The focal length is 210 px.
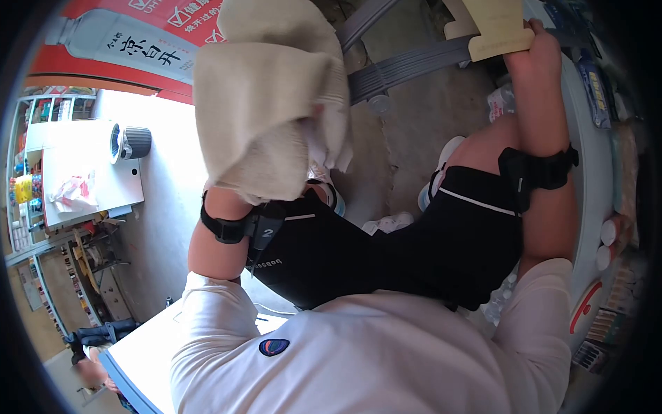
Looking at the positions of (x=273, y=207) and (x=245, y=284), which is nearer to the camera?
(x=273, y=207)

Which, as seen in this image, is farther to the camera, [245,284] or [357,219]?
[245,284]

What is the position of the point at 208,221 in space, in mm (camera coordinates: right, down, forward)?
(-145, 18, 225)

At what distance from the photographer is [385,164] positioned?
28.66 inches

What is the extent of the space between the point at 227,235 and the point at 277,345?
14.3 cm

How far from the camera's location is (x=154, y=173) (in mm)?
900

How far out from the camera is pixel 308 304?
0.384 meters

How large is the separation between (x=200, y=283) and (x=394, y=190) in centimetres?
65.1

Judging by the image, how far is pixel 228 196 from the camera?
0.693ft

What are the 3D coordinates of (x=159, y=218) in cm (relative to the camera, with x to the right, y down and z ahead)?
(-99.6, 7.4, 94.6)

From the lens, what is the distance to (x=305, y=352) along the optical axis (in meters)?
0.185

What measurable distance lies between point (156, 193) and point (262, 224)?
112.5 cm

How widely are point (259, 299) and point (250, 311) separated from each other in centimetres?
72.2

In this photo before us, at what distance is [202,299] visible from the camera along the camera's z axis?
9.30 inches

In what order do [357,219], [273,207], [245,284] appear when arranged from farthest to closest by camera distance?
1. [245,284]
2. [357,219]
3. [273,207]

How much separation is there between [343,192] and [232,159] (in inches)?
25.00

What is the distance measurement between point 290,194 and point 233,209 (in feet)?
0.252

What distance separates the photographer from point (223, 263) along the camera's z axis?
268 mm

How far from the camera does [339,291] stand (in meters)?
0.355

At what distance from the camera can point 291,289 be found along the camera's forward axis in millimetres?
368

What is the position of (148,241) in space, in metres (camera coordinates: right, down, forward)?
(-1.116, 0.218, 0.943)

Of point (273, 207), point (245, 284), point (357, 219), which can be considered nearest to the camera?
point (273, 207)
